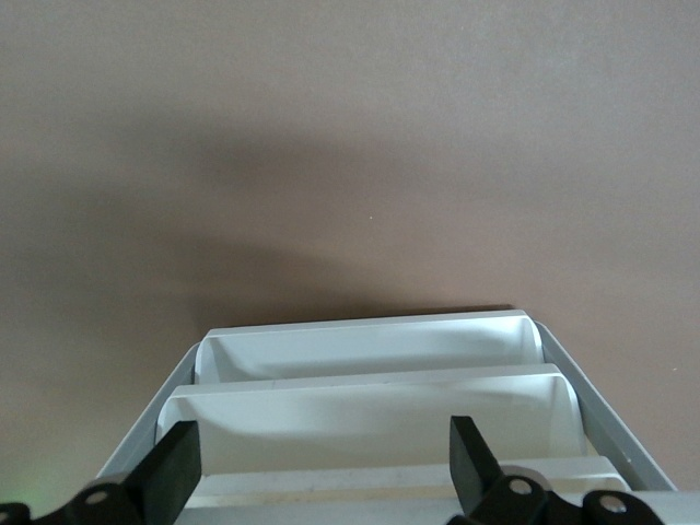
What distance is the spot at (136, 246) from the camera at? Answer: About 32.4 cm.
Report the point-to-point distance between the spot at (136, 246) and the spot at (112, 30). Answer: About 14.7 cm.
Which one is closer up, the spot at (540, 282) or the spot at (112, 30)? Answer: The spot at (112, 30).
For this image, determine the depth of the spot at (133, 324). Answer: About 35.0 cm.
What's the depth of the spot at (6, 163) in this frame? Answer: About 30.1 cm.
distance from camera to the spot at (341, 213)? Answer: About 31.1 cm.
Find the distance between the spot at (662, 364) and the camera. Answer: About 35.2 cm.
